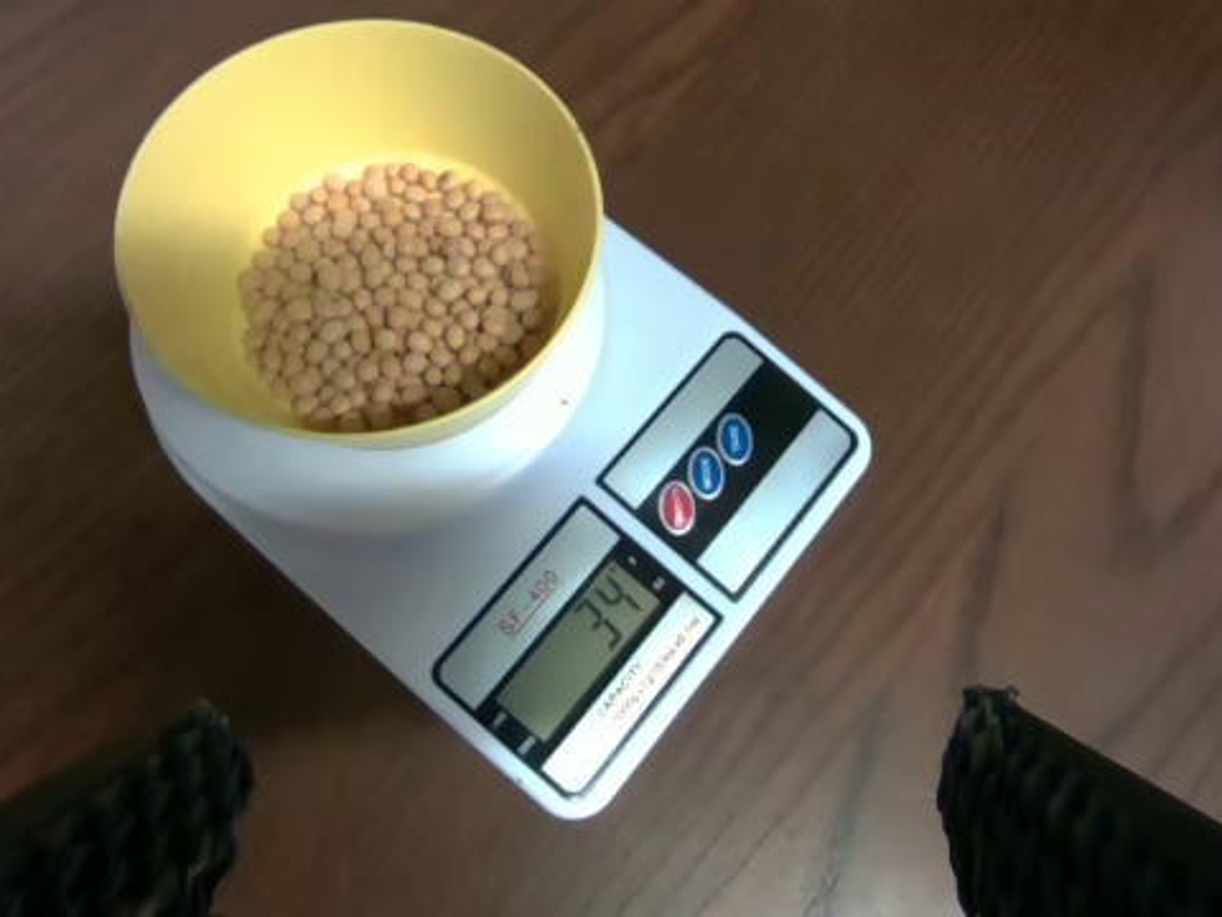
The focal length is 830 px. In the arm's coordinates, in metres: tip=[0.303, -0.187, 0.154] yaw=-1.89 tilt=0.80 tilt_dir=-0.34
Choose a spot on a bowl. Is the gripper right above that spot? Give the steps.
Bowl: at (189, 154)
Where the gripper would land: (586, 754)
Error right in the picture ≈ -0.109 m
Error up in the picture ≈ 0.147 m
Picture right, in the arm's axes = (cos(yaw), sin(yaw)) = (cos(-1.89), sin(-1.89)) = (-0.314, -0.949)
Picture up, in the arm's axes = (-sin(yaw), cos(yaw)) = (0.949, -0.314)
Move = error right × picture right + error up × picture up = -0.109 × (-0.314, -0.949) + 0.147 × (0.949, -0.314) = (0.174, 0.057) m
Goal = tip + move = (0.303, -0.187) + (0.174, 0.057) = (0.477, -0.130) m
Distance to move = √(0.174² + 0.057²) = 0.183 m
Lined up (within 0.02 m)? 0.183 ≥ 0.02, so no
